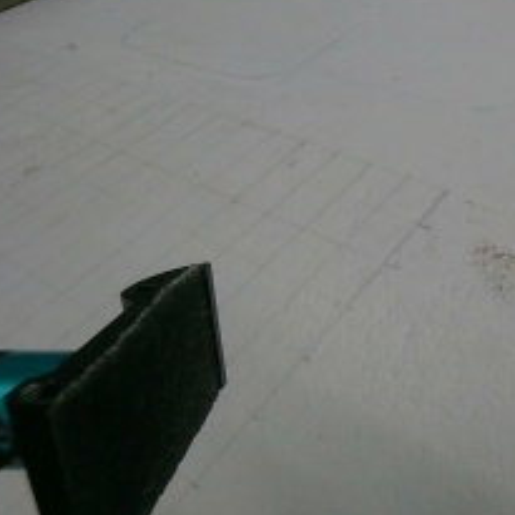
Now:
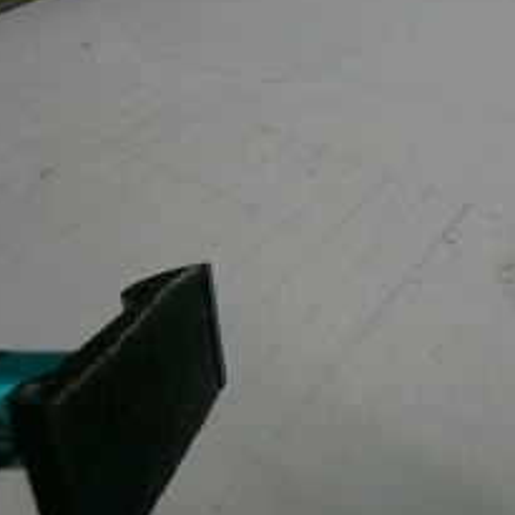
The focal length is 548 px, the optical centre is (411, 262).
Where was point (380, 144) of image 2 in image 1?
[360, 136]
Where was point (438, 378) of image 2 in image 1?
[412, 357]
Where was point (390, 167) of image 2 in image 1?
[369, 157]
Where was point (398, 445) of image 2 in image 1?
[372, 422]
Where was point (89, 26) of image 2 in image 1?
[74, 28]
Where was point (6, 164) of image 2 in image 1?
out of view
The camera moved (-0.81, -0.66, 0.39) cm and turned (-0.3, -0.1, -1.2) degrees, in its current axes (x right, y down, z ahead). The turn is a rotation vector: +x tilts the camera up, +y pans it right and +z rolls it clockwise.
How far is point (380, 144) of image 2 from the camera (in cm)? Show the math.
In image 1: (360, 136)
Lens distortion: small
Without the rotation = (360, 136) rotated by (0.3, 0.1, 1.2) degrees = (364, 132)
Disparity in x = 364 − 380 = -16 px
Pixels from centre = 364 − 411 = -47 px
Depth = (focal length × move right − pixels from centre × move ahead) ÷ disparity = (548 × (-0.81) − (-47) × 0.39) ÷ (-16) = (-443.88 − (-18.33)) ÷ (-16) = -425.55 ÷ (-16) = 26.6 cm
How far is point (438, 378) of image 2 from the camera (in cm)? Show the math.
In image 1: (412, 357)
Lens distortion: small
Without the rotation = (412, 357) rotated by (0.3, 0.1, 1.2) degrees = (411, 354)
Disparity in x = 411 − 438 = -27 px
Pixels from centre = 411 − 411 = 0 px
Depth = (focal length × move right − pixels from centre × move ahead) ÷ disparity = (548 × (-0.81) − 0 × 0.39) ÷ (-27) = (-443.88 − 0) ÷ (-27) = -443.88 ÷ (-27) = 16.4 cm
